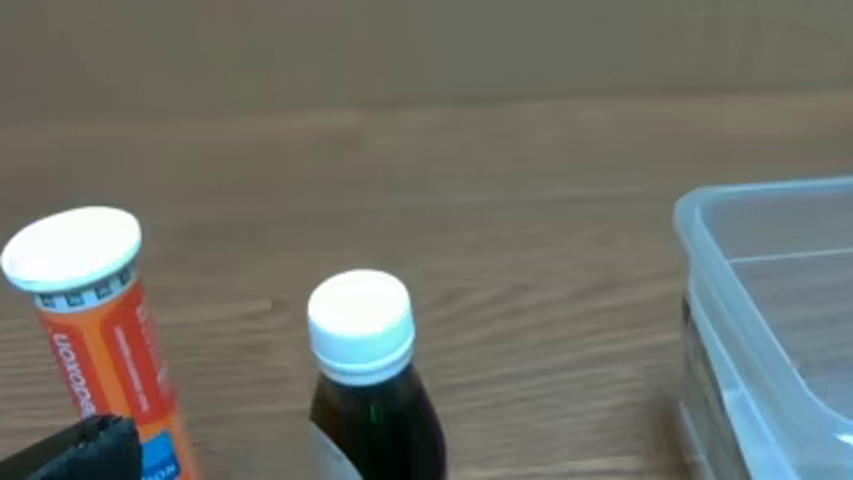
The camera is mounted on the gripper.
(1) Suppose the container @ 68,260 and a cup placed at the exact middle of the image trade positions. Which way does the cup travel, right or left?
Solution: left
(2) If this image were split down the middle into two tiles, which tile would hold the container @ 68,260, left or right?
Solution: left
